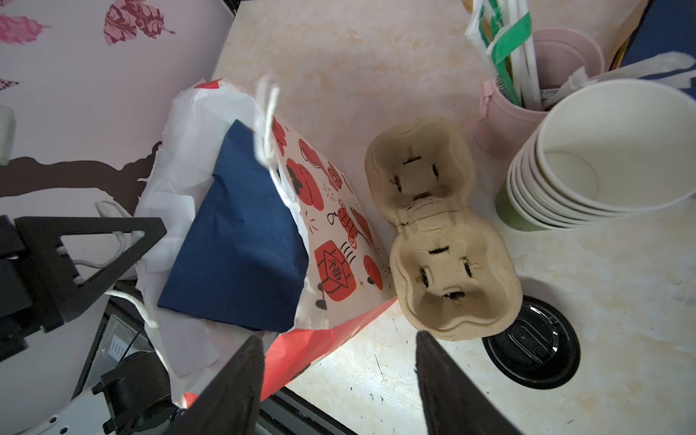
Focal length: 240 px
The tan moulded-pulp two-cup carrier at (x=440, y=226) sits 9.7 in from the camera.
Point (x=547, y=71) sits 11.3 in from the camera.
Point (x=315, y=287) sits 6.1 in from the camera.
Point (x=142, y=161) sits 22.3 in from the camera.
